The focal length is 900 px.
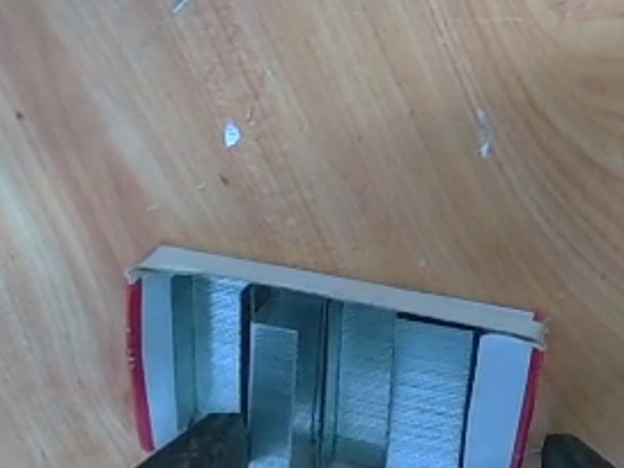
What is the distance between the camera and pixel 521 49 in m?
0.12

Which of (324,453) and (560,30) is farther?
(324,453)

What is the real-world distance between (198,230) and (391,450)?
4.9 cm

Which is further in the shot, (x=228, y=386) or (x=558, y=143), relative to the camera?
(x=228, y=386)

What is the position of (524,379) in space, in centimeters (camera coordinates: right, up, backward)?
(3.3, -2.2, -13.5)

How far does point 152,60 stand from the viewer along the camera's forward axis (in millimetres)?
144

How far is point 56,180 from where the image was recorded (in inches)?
6.26

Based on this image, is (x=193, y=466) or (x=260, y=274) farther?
(x=260, y=274)

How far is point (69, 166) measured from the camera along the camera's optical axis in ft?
0.52

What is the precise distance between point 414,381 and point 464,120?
0.04 metres

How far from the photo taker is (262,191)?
5.77 inches

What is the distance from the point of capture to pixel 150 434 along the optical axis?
15.6 cm

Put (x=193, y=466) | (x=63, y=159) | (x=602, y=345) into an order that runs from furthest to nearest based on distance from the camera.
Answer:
(x=63, y=159) > (x=602, y=345) > (x=193, y=466)

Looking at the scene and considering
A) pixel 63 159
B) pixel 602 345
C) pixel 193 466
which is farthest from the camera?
pixel 63 159

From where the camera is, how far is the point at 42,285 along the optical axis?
0.17 meters

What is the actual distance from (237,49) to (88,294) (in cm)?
5.6

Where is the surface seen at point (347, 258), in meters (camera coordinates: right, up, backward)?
(0.006, -0.004, -0.146)

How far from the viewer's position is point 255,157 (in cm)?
14.5

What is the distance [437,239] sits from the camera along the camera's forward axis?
0.14 m

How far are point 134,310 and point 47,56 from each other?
43mm

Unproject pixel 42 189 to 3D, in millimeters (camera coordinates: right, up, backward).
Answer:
(-46, 7, -160)
